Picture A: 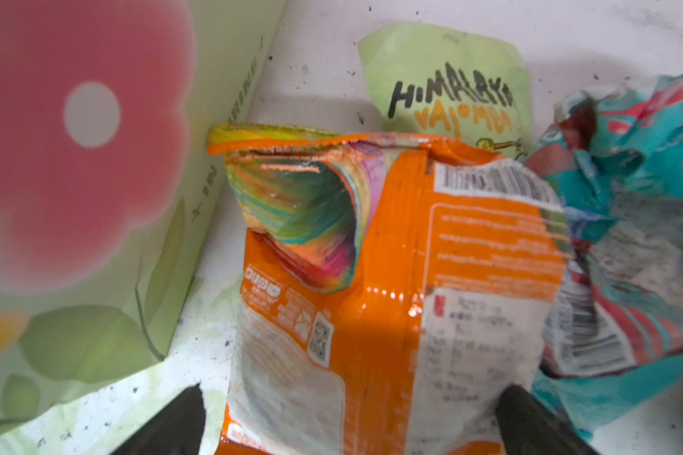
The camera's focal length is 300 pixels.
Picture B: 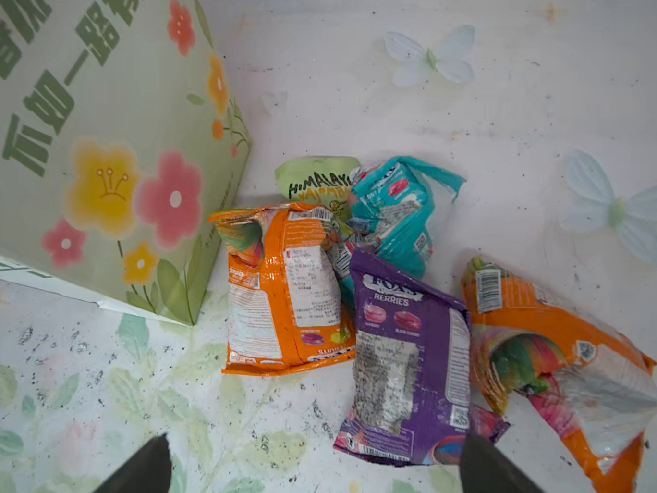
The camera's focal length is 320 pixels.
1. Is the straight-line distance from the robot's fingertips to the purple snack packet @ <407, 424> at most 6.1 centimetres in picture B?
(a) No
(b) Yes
(a)
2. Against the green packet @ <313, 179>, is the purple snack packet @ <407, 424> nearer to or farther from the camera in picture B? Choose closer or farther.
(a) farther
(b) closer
(b)
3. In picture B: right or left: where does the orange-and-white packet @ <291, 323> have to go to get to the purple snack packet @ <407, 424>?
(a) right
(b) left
(a)
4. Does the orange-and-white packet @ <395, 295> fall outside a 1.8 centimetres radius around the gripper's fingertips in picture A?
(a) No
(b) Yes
(b)
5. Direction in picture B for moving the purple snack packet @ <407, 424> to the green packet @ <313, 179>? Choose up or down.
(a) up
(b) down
(a)
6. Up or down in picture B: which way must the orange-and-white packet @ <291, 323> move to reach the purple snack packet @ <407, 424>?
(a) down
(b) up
(a)
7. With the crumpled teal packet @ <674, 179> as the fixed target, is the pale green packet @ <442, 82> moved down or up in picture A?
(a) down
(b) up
(a)
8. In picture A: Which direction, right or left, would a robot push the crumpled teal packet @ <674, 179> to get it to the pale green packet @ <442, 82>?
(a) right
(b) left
(b)
